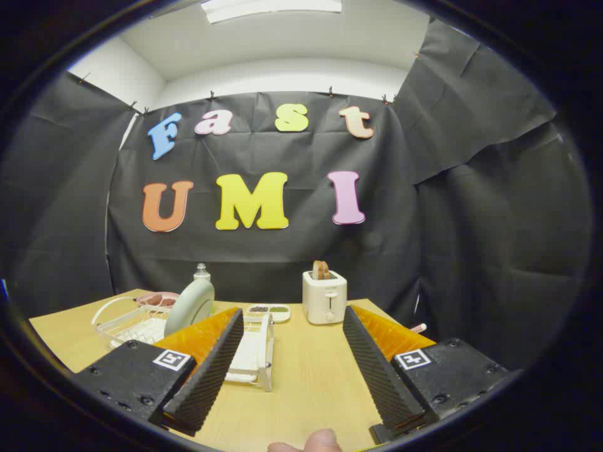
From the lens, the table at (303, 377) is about 27.8 centimetres away.
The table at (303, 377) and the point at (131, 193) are 124.0 centimetres apart.
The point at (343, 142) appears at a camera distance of 99.9 centimetres.
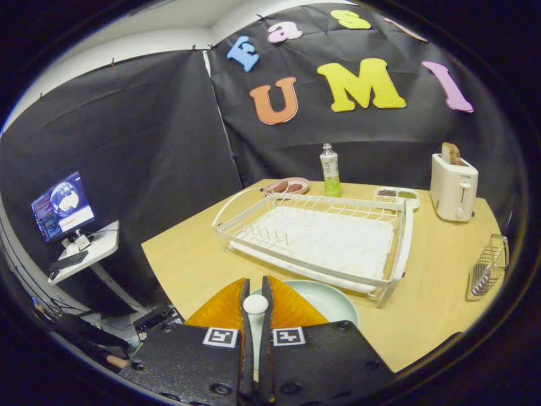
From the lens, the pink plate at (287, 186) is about 81.9 centimetres away.
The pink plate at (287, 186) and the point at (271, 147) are 32.3 centimetres apart.
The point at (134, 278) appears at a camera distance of 73.5 centimetres.
